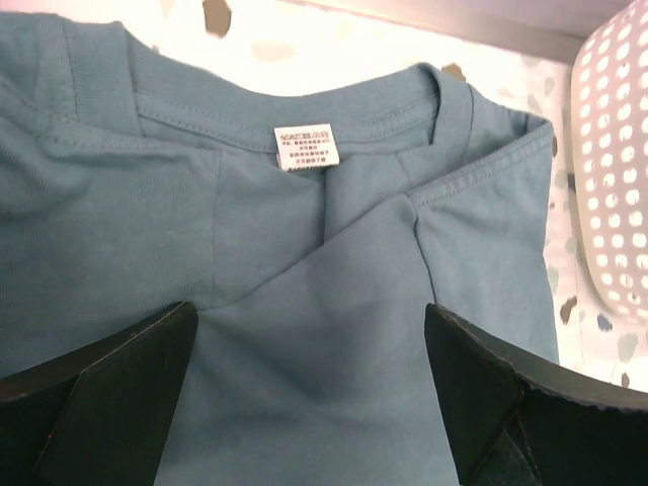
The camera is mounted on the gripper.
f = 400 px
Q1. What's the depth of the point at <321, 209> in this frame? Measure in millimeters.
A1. 169 millimeters

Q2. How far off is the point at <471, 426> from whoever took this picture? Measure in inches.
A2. 4.0 inches

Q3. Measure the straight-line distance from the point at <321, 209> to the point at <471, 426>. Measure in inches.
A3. 4.0 inches

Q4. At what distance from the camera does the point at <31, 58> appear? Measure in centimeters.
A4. 13.2 centimeters

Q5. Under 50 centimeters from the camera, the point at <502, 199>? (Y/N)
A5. Y

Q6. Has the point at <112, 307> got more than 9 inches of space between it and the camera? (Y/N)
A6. N

